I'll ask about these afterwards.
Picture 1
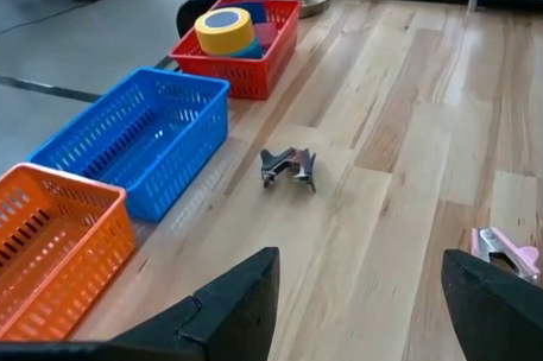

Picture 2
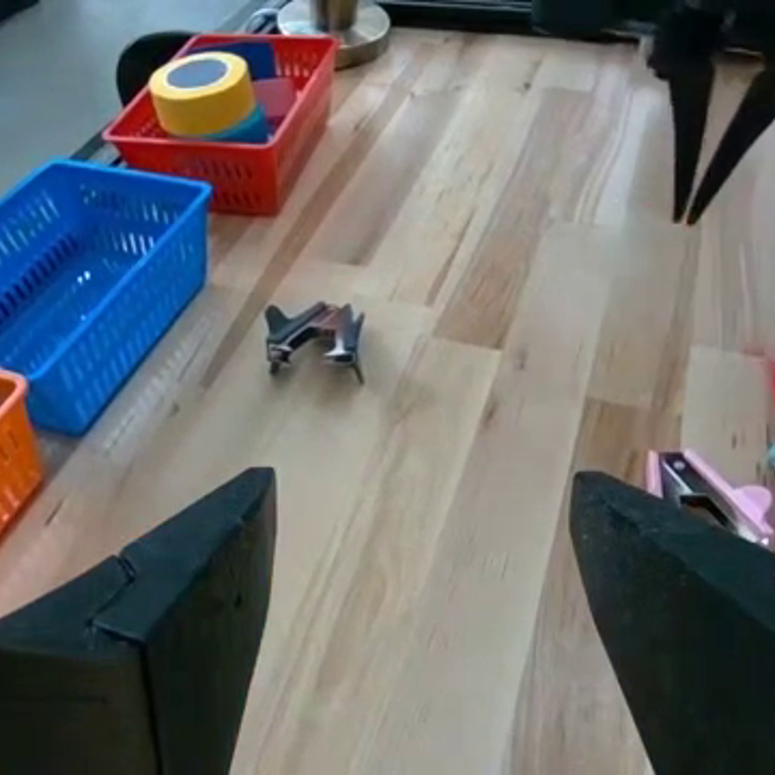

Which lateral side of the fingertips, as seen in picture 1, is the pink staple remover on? right
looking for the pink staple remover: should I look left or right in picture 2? right
